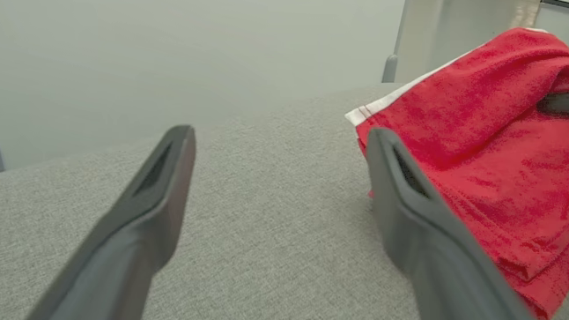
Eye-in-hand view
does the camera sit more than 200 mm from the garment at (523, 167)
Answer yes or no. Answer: yes
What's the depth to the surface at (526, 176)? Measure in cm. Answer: The surface at (526, 176) has a depth from the camera of 25 cm.
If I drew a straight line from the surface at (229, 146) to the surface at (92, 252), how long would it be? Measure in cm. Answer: The Euclidean distance from the surface at (229, 146) to the surface at (92, 252) measures 34 cm.
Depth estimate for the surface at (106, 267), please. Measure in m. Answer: Relative to the camera, the surface at (106, 267) sits at a depth of 0.07 m.
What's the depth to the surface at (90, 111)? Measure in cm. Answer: Relative to the camera, the surface at (90, 111) sits at a depth of 68 cm.
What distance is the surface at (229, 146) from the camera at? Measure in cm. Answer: Relative to the camera, the surface at (229, 146) sits at a depth of 40 cm.
